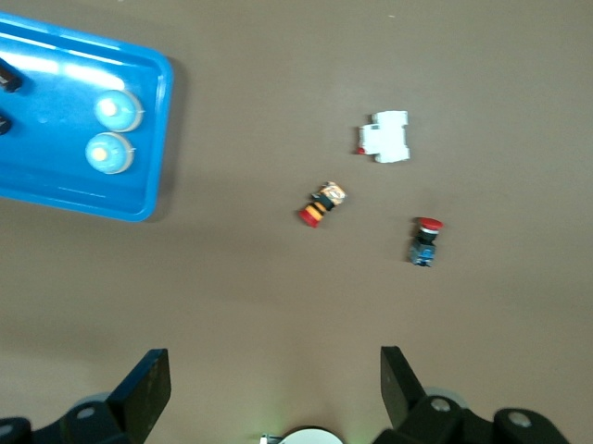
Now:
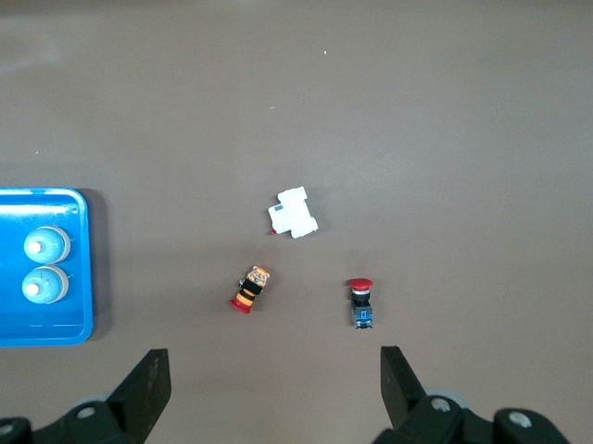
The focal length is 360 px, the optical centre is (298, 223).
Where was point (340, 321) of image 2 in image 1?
[398, 255]
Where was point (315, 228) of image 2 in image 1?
[405, 157]
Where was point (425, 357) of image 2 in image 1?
[465, 304]
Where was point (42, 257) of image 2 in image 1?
[112, 122]
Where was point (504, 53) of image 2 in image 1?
out of view
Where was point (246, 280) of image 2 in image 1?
[321, 194]
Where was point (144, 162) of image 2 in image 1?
[239, 43]
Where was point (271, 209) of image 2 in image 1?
[367, 127]
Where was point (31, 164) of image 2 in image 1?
[112, 14]
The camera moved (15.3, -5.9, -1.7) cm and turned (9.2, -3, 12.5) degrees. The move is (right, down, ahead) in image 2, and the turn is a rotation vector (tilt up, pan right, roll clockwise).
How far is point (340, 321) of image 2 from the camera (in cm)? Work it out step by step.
In image 1: (398, 255)
Lens distortion: small
With the camera's turn undone = (398, 255) rotated by (-9.2, 3, -12.5) degrees = (432, 289)
Parallax in x = 432 - 340 = 92 px
Pixels from centre = 432 - 298 = 134 px
Depth = (focal length * move right - pixels from centre * move ahead) / parallax = (360 * 15.3 - 134 * (-1.7)) / 92 = (5508 - (-227.8)) / 92 = 5735.8 / 92 = 62.3 cm
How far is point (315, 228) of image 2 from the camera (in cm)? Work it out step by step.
In image 1: (405, 157)
Lens distortion: small
With the camera's turn undone = (405, 157) rotated by (-9.2, 3, -12.5) degrees = (413, 191)
Parallax in x = 413 - 315 = 98 px
Pixels from centre = 413 - 298 = 115 px
Depth = (focal length * move right - pixels from centre * move ahead) / parallax = (360 * 15.3 - 115 * (-1.7)) / 98 = (5508 - (-195.5)) / 98 = 5703.5 / 98 = 58.2 cm
